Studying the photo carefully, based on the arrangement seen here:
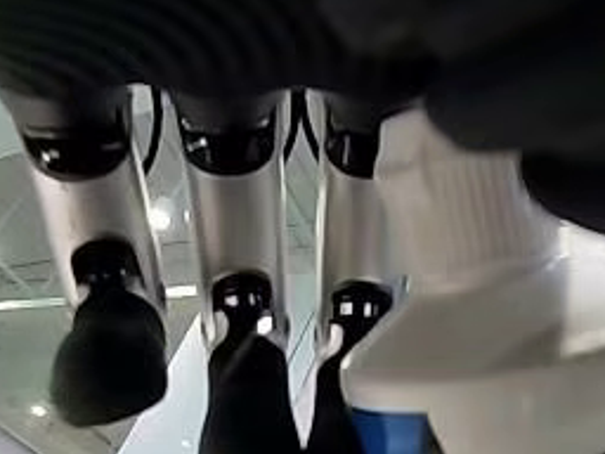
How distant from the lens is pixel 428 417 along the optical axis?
3.29 inches

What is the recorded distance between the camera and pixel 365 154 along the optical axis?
13.3cm

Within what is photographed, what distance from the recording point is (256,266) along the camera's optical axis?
0.148 m

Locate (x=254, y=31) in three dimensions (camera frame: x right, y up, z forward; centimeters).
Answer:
(-0.5, 1.8, 7.5)

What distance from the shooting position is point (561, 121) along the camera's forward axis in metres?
0.065

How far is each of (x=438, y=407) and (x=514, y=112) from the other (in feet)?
0.114

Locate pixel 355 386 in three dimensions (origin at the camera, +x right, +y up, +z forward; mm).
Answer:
(7, -20, 90)

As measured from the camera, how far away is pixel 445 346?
8.6cm

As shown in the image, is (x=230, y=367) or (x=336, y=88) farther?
(x=230, y=367)

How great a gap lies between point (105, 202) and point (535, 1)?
8.4 centimetres

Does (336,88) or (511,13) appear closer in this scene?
(511,13)

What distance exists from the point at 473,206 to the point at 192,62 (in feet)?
0.108

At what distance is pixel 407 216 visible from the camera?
87 millimetres

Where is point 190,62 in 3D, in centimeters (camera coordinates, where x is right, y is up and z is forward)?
(-1.1, 1.6, 7.9)

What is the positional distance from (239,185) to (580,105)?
0.088 metres

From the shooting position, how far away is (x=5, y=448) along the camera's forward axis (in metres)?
0.588

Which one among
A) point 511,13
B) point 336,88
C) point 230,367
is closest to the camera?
point 511,13

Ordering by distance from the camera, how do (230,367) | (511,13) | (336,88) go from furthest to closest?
(230,367), (336,88), (511,13)

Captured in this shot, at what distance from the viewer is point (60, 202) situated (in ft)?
0.404

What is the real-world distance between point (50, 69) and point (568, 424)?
69mm

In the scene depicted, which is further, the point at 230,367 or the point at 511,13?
the point at 230,367

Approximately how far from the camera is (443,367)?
8.4 cm
